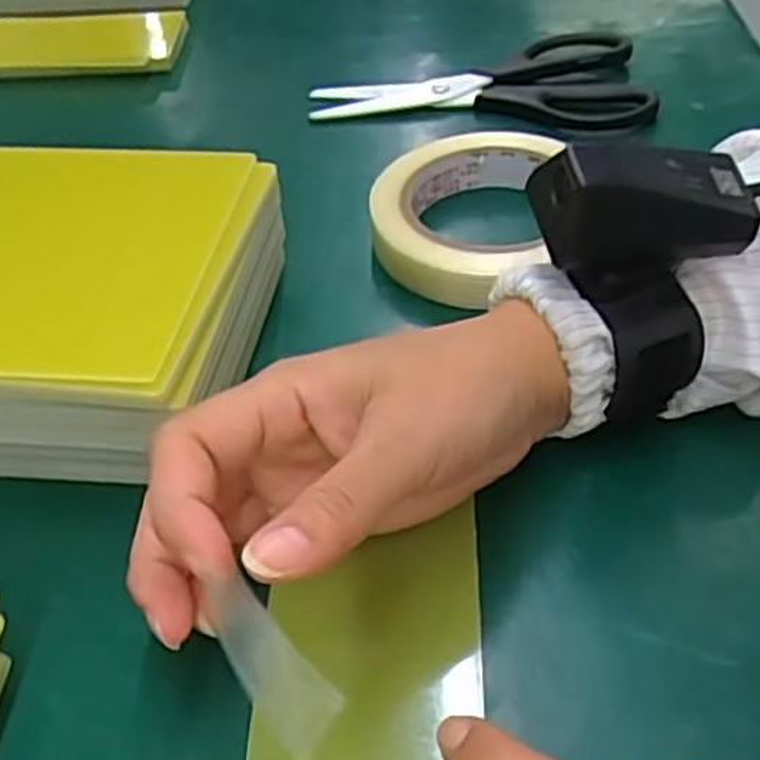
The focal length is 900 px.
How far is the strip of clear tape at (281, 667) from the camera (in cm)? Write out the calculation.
Edge pixels: (205, 584), (328, 733)
Physical size across the line of sight ≈ 4.8 cm
Apparent size = √((328 - 205)² + (733 - 584)²) = 193 px
Depth = focal length · physical size / apparent size = 900 · 4.8 / 193 = 22.4 cm
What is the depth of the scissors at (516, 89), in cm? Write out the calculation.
Edge pixels: (308, 94), (656, 94)
Physical size across the line of sight ≈ 20.4 cm
Apparent size = 656 - 308 = 348 px
Depth = focal length · physical size / apparent size = 900 · 20.4 / 348 = 52.8 cm
